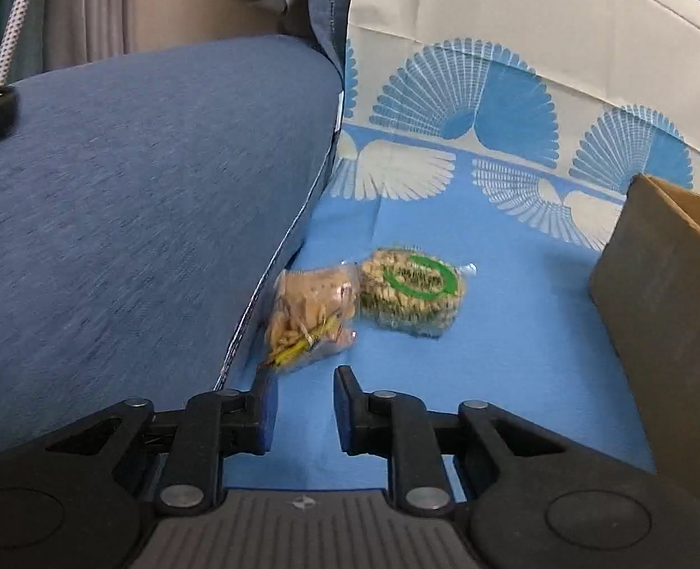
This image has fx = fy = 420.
Operator: How far off is the tan biscuit bag at pixel [309, 309] from whoever took this picture?
Robot: 23.5 cm.
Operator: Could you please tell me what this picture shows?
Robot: It shows a robotic gripper facing some small clear-wrapped packages on a patterned cloth.
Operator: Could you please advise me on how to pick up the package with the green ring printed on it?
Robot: Please grip it gently by its sides, as the contents look crumbly.
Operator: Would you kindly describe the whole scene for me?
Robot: Two clear packages of tan food-like items lie side by side on a blue cloth, one of them with a green printed ring. A blue padded fabric surface is on the left, and the edge of a brown cardboard box is on the right. Black gripper jaws reach in from the bottom, and the cloth behind has a blue and white fan-like pattern.
Operator: At what distance from the camera does pixel [514, 438] appear?
Robot: 8.4 cm.
Operator: hey which is further back, pixel [391, 105] or pixel [254, 80]
Robot: Pixel [391, 105].
